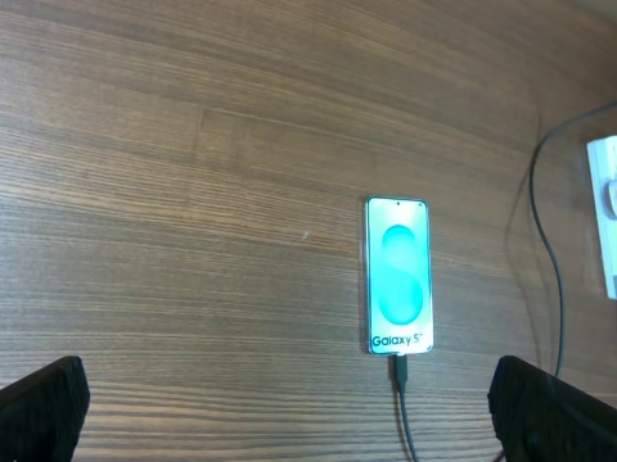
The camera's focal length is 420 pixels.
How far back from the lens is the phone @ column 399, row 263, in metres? ~0.393 m
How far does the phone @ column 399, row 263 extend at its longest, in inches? ~5.7 in
